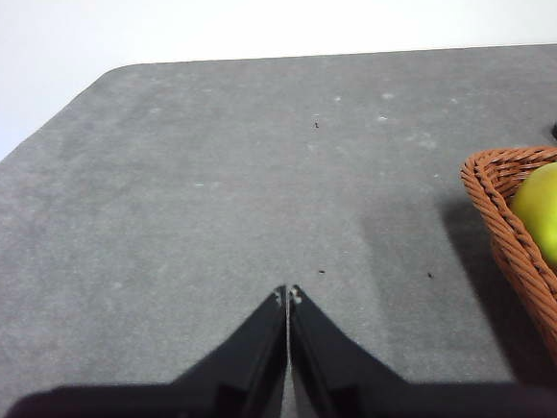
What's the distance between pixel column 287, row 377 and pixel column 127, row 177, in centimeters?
Roughly 27.5 centimetres
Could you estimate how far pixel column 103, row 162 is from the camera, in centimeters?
Roughly 45.7 centimetres
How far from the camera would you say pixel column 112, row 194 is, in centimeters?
Roughly 40.5 centimetres
